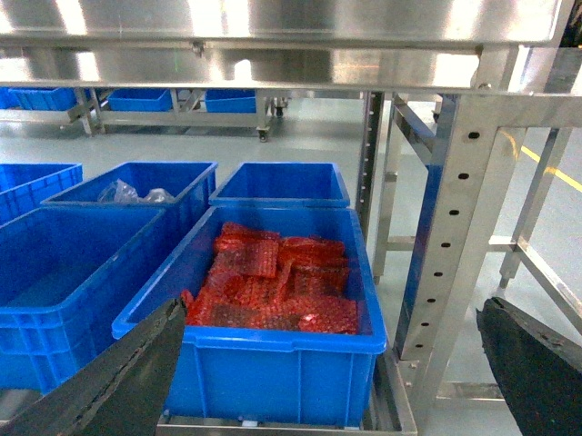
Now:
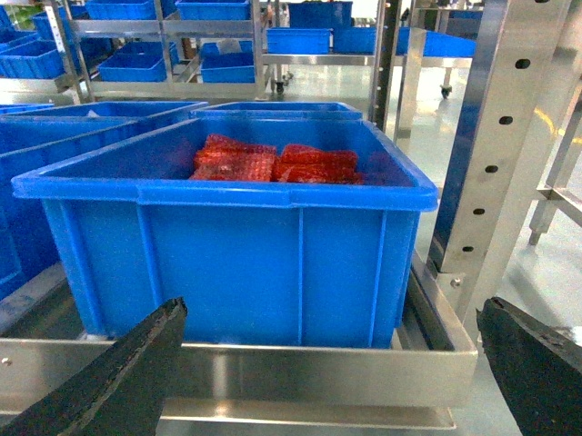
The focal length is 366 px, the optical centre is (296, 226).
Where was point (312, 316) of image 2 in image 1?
[307, 407]
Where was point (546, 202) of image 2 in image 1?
[512, 253]
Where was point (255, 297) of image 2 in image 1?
[269, 395]
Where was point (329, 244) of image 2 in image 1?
[318, 367]
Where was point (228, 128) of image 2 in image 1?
[241, 215]
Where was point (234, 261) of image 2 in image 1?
[256, 375]
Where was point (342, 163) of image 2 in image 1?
[332, 251]
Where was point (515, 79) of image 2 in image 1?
[441, 253]
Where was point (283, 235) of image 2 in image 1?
[288, 362]
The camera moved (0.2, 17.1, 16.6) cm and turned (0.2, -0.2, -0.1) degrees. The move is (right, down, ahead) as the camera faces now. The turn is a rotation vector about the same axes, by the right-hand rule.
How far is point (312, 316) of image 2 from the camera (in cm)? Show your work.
In image 1: (307, 407)
Lens distortion: small
Without the rotation = (307, 407) rotated by (-0.2, 0.2, 0.1) degrees = (308, 409)
Disparity in y = 409 − 316 = 93 px
Pixels from centre = 409 − 226 = 183 px
Depth = (focal length × move down − pixels from centre × move ahead) ÷ disparity = (366 × 17.1 − 183 × 16.6) ÷ 93 = (6258.6 − 3037.8) ÷ 93 = 3220.8 ÷ 93 = 34.6 cm
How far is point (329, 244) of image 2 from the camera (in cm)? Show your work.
In image 1: (318, 367)
Lens distortion: small
Without the rotation = (318, 367) rotated by (-0.2, 0.2, 0.1) degrees = (319, 369)
Disparity in y = 369 − 244 = 125 px
Pixels from centre = 369 − 226 = 143 px
Depth = (focal length × move down − pixels from centre × move ahead) ÷ disparity = (366 × 17.1 − 143 × 16.6) ÷ 125 = (6258.6 − 2373.8) ÷ 125 = 3884.8 ÷ 125 = 31.1 cm
